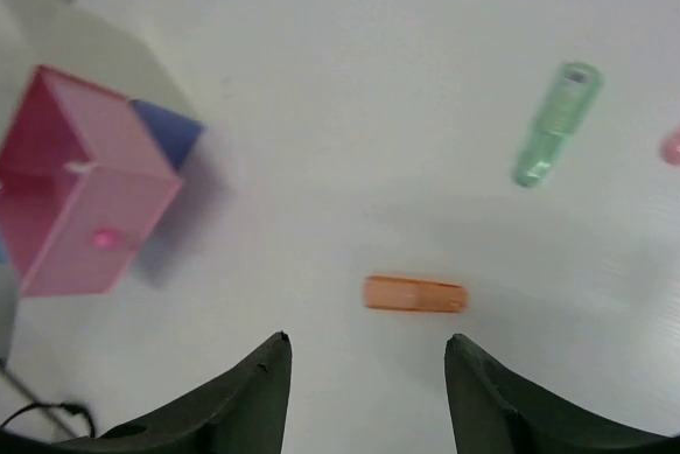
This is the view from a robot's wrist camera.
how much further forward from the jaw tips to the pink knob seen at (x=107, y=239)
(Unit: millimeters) That'd be 193 millimeters.
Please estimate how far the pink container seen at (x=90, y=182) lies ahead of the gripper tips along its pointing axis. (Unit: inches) That'd be 7.6 inches.
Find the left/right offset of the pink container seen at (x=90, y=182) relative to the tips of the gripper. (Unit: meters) Should be 0.207 meters left.
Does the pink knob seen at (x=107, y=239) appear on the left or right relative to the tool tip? Left, judging by the image.
